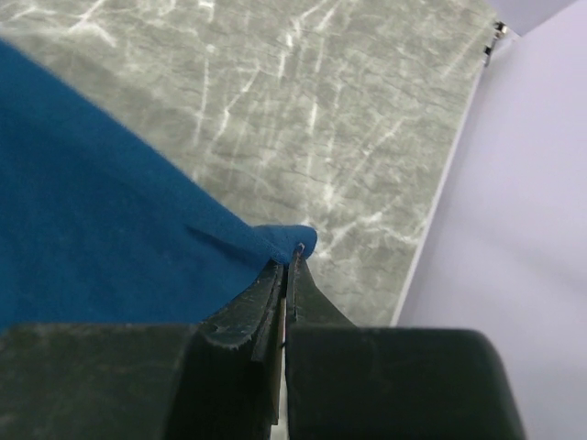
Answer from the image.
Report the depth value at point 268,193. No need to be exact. 23 cm
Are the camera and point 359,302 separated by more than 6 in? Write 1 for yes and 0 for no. 1
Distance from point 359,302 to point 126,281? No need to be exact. 15 cm
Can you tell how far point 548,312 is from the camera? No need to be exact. 19 cm
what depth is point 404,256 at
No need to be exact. 26 cm
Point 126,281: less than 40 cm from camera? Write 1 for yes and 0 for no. 1
